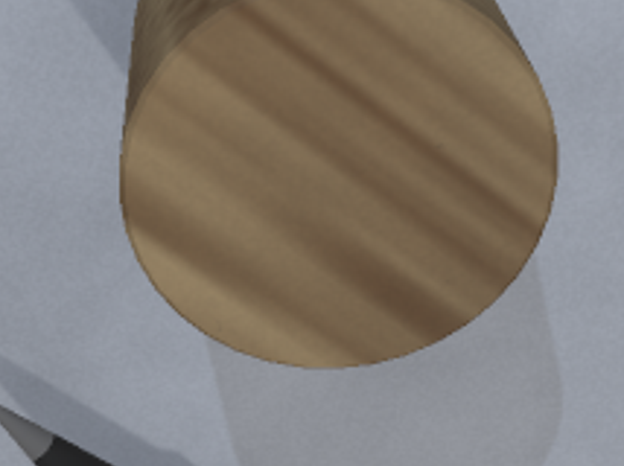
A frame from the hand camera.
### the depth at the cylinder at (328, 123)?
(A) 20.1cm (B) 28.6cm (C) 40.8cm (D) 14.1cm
D

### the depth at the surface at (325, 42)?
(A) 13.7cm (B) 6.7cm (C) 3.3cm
A

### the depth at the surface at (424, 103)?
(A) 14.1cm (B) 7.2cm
A

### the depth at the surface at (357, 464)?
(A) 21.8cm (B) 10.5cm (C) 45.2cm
A

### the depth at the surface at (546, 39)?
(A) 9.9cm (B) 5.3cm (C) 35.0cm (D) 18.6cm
D

